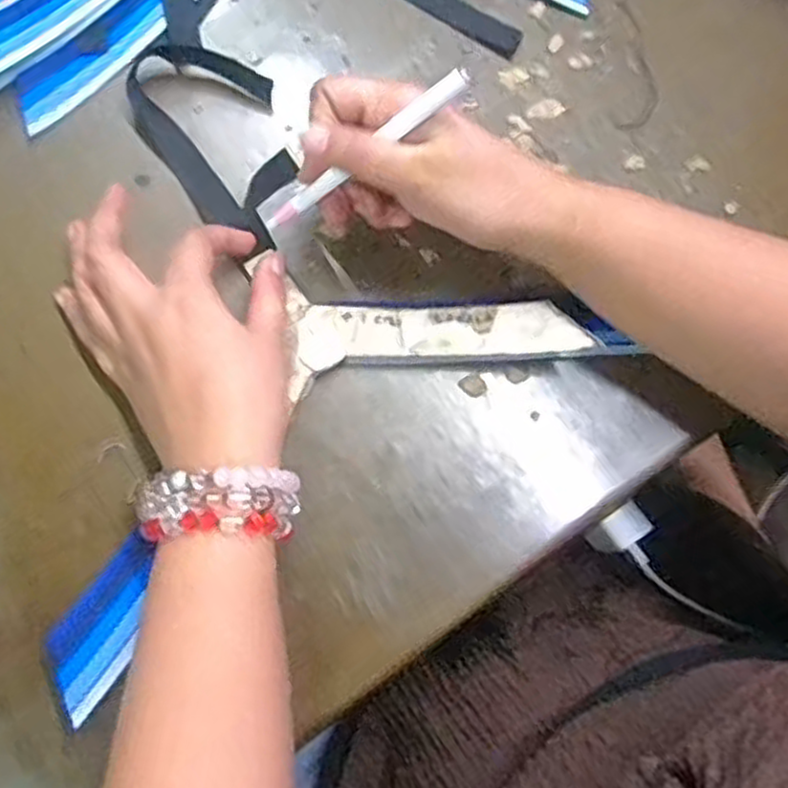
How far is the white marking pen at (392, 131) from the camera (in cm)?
33.4
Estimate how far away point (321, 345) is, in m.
0.359
